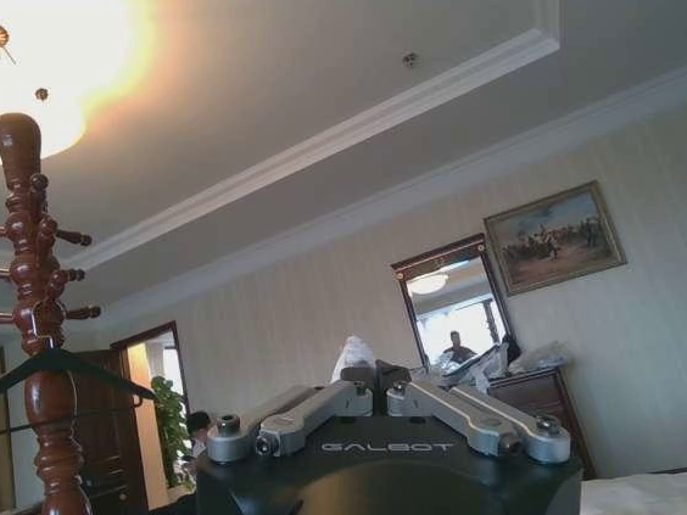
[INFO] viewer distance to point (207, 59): 2214mm
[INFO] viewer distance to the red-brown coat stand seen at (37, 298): 932mm
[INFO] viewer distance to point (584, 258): 3281mm
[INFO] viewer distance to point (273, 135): 2975mm
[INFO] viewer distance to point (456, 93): 2793mm
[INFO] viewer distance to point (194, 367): 4632mm
